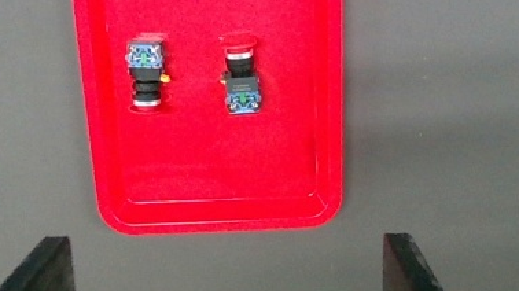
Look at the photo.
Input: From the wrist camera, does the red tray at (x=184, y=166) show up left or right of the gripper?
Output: left
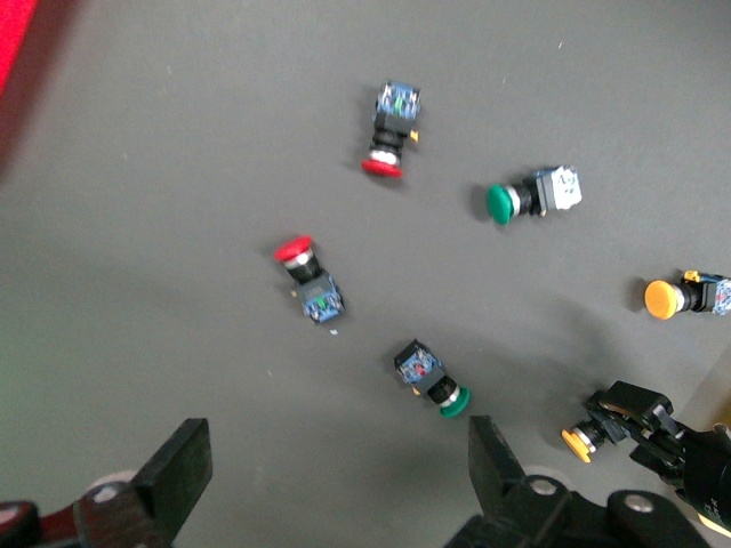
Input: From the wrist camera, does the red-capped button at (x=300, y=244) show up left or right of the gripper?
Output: left
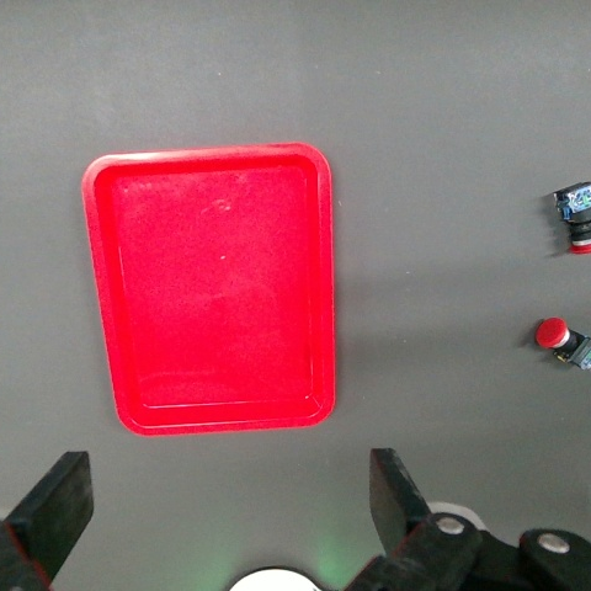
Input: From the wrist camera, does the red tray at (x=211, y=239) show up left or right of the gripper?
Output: left
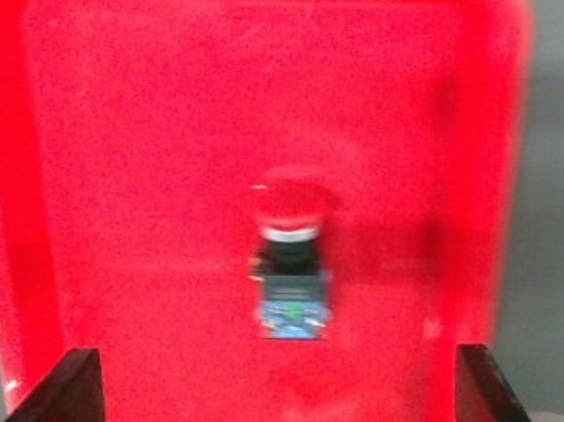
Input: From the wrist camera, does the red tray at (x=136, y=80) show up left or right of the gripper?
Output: left
